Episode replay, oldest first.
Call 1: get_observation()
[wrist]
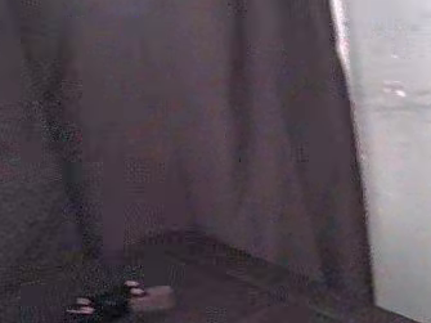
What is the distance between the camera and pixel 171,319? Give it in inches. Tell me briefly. Around 23.9 inches.
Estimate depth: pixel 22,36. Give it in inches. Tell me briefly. About 28.5 inches.
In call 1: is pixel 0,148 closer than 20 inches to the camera No.
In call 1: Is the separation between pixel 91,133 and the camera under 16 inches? No.
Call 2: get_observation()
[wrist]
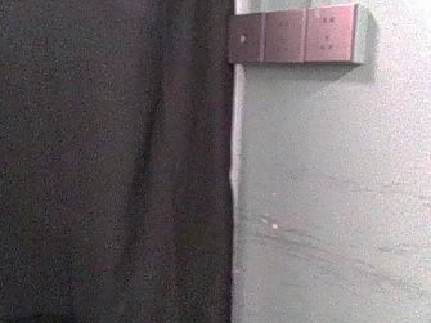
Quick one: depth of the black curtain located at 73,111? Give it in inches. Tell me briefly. The black curtain located at 73,111 sits about 34.7 inches away.
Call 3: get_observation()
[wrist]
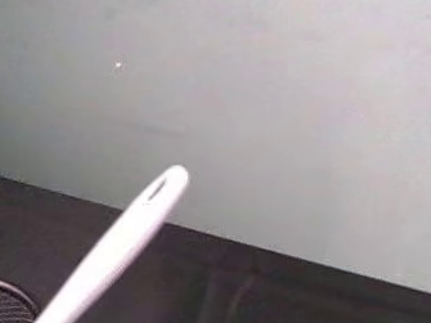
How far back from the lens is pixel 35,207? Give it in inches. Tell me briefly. The camera is 17.5 inches from pixel 35,207.
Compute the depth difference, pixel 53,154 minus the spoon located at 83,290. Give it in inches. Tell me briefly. 27.0 inches farther.
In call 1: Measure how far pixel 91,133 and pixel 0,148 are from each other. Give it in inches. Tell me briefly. Approximately 5.4 inches.
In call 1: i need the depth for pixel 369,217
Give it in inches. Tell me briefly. Around 36.3 inches.
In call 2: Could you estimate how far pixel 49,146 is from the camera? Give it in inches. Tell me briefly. It's roughly 34.4 inches from the lens.
